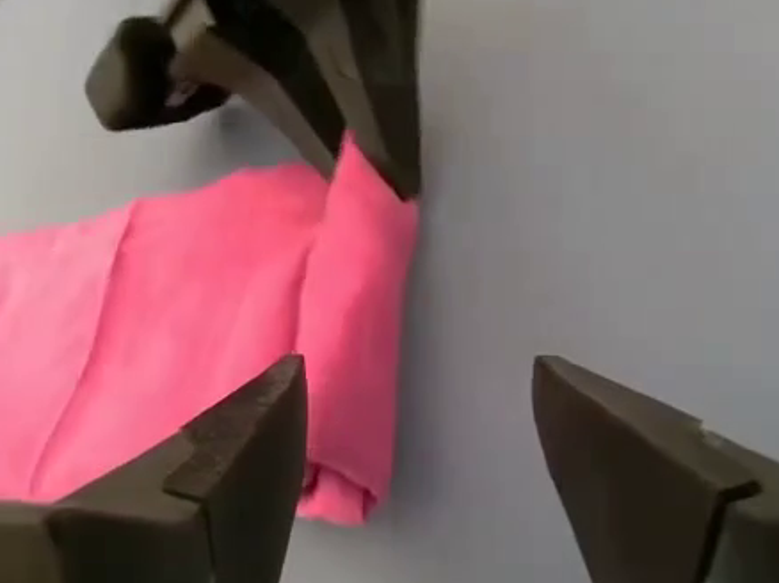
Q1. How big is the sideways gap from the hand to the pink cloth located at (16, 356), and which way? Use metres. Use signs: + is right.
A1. -0.156

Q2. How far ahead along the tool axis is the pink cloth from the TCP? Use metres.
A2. 0.117

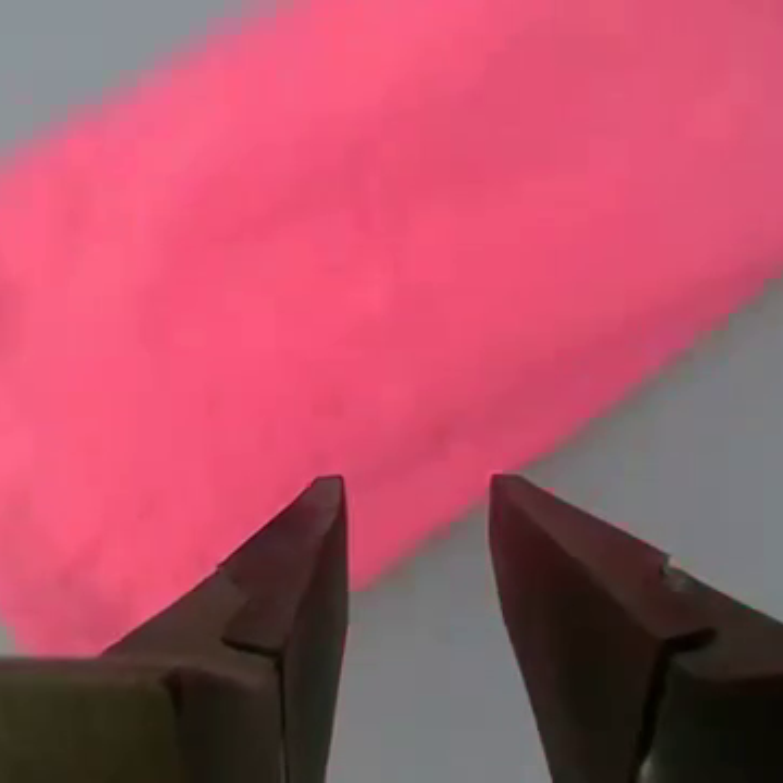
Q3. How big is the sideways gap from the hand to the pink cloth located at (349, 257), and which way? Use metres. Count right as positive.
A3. -0.011

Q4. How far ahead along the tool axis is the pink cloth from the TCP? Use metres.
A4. 0.078

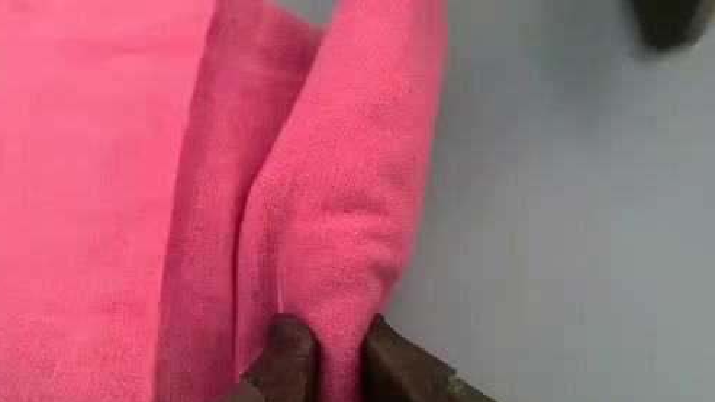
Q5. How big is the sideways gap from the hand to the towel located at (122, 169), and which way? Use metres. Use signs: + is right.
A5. -0.060

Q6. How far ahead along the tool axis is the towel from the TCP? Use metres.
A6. 0.045

